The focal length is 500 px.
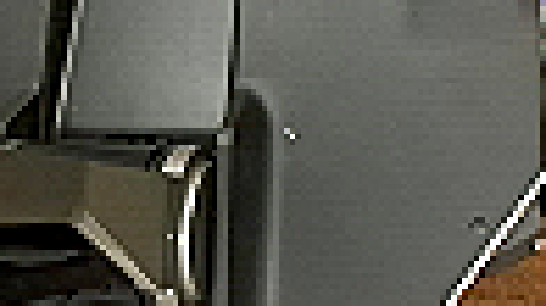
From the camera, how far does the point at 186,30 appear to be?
0.462 metres

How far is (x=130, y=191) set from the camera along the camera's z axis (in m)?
0.331

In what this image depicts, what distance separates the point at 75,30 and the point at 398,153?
0.332m

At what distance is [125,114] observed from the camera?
46.2cm

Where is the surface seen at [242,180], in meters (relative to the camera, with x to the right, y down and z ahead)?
(-0.025, 0.022, 0.400)

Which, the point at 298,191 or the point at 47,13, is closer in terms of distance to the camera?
the point at 298,191

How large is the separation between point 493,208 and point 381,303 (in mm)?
104

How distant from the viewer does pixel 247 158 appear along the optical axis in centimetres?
40.2

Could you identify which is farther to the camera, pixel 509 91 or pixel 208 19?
pixel 208 19

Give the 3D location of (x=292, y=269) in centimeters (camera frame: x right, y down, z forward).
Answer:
(1.4, 8.9, 38.9)

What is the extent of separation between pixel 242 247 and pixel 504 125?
212 millimetres

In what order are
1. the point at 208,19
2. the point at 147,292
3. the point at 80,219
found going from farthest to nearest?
1. the point at 208,19
2. the point at 147,292
3. the point at 80,219

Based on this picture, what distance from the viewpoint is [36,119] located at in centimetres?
46.4

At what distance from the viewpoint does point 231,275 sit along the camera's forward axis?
388 millimetres

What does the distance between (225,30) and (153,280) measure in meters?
0.229

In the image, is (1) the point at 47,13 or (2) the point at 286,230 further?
(1) the point at 47,13

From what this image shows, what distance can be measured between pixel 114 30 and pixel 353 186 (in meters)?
0.276

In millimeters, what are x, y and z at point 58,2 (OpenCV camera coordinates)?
(-211, -149, 474)

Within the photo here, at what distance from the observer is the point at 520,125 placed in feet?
1.254

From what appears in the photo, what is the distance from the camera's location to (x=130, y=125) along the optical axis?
1.499 feet

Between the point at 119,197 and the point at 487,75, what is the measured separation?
0.278m

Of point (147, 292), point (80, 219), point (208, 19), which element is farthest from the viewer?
point (208, 19)

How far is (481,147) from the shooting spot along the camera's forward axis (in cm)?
38.7
